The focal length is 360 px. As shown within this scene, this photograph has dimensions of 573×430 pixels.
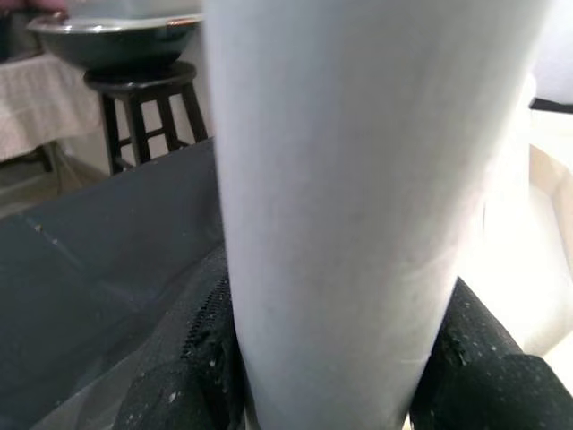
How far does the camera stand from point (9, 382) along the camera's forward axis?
199mm

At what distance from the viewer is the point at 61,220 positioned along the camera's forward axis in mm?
323

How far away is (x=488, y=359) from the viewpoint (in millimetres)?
57

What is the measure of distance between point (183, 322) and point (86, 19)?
99.7cm

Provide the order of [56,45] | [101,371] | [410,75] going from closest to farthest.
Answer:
[410,75], [101,371], [56,45]

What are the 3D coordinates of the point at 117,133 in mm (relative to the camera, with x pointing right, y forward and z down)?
(-495, 1030, -230)

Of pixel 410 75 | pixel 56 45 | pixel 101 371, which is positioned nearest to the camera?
pixel 410 75

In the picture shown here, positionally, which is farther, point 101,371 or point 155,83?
point 155,83

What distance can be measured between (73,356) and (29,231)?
0.512ft

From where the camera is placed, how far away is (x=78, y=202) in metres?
0.35

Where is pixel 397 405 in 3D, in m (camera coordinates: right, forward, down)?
(0.018, 0.061, 0.033)

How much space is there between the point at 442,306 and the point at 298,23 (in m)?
0.05

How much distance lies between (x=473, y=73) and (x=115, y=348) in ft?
0.77

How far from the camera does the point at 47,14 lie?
0.86m

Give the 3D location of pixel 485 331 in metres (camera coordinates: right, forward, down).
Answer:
(0.033, 0.061, 0.020)

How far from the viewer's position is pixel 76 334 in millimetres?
223

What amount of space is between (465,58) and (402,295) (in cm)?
3.3

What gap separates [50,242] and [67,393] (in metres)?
0.15

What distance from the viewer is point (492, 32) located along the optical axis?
4.1cm

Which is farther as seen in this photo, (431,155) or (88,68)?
(88,68)

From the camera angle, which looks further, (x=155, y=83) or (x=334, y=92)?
(x=155, y=83)

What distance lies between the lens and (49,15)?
0.86 meters

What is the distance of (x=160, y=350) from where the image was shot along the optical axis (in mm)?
61
